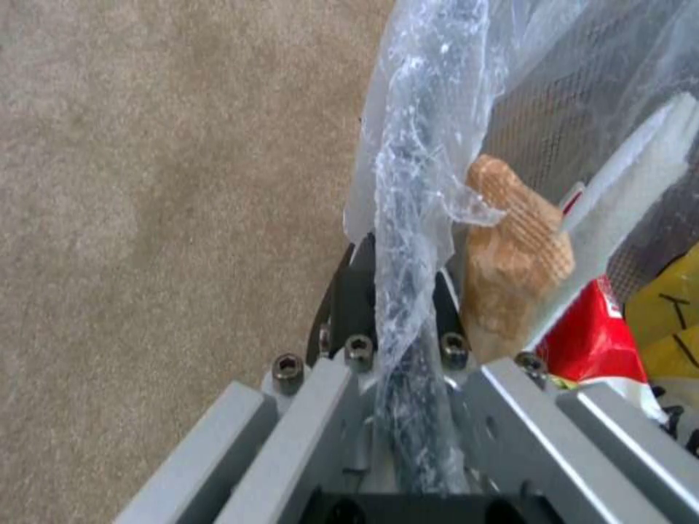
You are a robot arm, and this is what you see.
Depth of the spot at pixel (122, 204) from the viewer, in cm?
35.9 cm
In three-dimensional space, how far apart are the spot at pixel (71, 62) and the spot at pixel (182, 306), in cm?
24.8 cm
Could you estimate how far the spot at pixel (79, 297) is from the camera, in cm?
32.4 cm
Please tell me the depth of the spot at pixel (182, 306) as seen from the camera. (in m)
0.347 m
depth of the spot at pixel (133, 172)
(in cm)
37.1 cm
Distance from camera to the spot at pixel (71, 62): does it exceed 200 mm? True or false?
true
